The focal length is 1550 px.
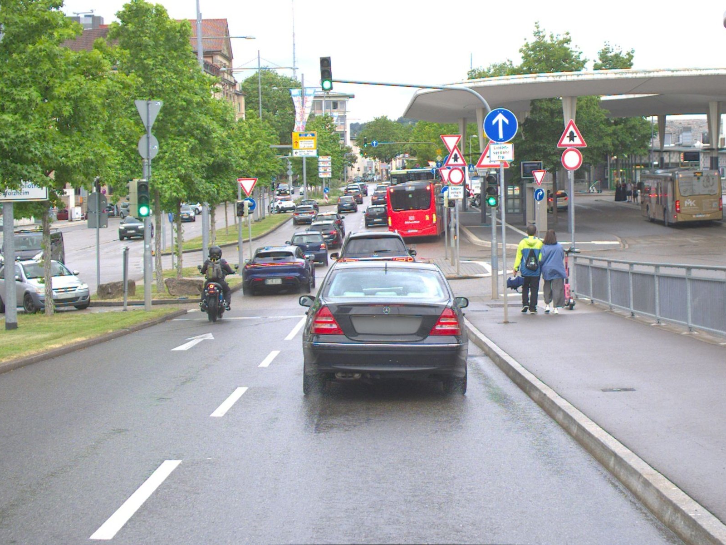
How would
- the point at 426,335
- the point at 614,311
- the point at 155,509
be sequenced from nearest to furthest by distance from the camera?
the point at 155,509 < the point at 426,335 < the point at 614,311

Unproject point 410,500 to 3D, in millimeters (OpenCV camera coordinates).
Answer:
(288, 1376, 9460)

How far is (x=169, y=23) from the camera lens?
4401 centimetres

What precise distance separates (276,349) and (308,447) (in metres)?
11.4

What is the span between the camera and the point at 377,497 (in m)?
9.63

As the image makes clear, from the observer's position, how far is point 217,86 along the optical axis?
45401mm

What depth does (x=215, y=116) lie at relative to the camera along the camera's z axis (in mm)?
44690

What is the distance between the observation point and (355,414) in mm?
14351

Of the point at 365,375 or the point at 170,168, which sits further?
the point at 170,168

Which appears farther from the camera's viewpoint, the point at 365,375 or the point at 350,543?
the point at 365,375

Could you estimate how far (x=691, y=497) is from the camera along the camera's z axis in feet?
28.6

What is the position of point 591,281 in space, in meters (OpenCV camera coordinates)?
(5.13, 0.21, 34.92)

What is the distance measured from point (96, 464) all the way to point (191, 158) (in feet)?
110

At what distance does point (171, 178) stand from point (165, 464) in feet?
108

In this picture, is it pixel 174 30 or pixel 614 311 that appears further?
pixel 174 30

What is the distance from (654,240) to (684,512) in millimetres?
65554

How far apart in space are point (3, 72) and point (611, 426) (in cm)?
1624

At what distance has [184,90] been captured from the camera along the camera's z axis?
43979 mm

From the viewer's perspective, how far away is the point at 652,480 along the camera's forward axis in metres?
9.35

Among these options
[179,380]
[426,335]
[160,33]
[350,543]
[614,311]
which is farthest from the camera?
[160,33]

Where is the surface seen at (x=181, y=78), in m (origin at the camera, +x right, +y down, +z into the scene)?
(-5.09, -5.40, 43.78)

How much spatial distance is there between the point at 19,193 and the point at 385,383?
16382 millimetres

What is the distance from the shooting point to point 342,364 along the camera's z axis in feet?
48.6
